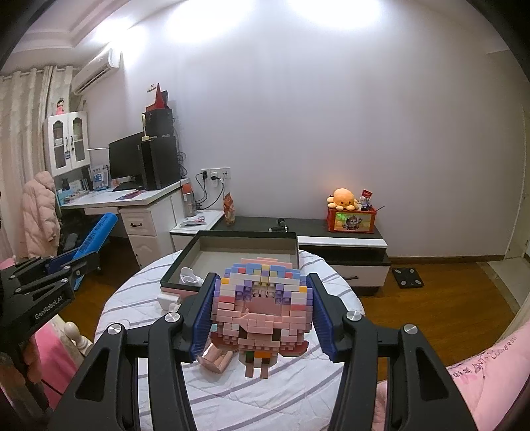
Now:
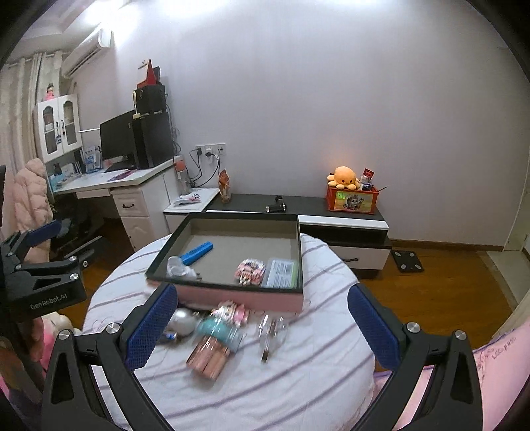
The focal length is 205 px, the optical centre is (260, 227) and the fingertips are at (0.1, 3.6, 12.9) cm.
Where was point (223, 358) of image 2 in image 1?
[230, 353]
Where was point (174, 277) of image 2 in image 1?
[187, 284]
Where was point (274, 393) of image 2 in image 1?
[275, 383]
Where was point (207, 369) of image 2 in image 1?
[215, 362]
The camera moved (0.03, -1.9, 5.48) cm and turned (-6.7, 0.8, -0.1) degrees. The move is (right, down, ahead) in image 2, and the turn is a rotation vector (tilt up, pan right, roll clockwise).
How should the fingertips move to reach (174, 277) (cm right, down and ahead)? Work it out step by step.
In image 1: (187, 284)
Lens distortion: small
With the camera's turn undone = (187, 284) rotated by (6.7, -0.8, 0.1) degrees = (186, 259)
Disparity in y = 259 - 277 = -18 px
Pixels from centre = 259 - 227 = 32 px
Depth = (focal length · move down - pixels from centre · move ahead) / disparity = (205 · (-1.9) - 32 · 5.48) / (-18) = (-389.5 - 175.36) / (-18) = -564.86 / (-18) = 31.4 cm
Right of the camera ≈ -14.5 cm
Down from the camera ≈ 8.4 cm
Offset = (right, down, depth) - fingertips = (-14.5, 8.4, 31.4) - (0.1, 3.6, 12.9) = (-14.6, 4.8, 18.5) cm
Between the fingers? no
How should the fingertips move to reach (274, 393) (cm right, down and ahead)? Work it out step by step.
In image 1: (275, 383)
Lens distortion: too large to triangulate
Depth by eye ≈ 19.7 cm
Right of the camera ≈ 1.7 cm
Down from the camera ≈ 21.1 cm
Offset = (right, down, depth) - fingertips = (1.7, 21.1, 19.7) - (0.1, 3.6, 12.9) = (1.6, 17.5, 6.8) cm
Between the fingers? no
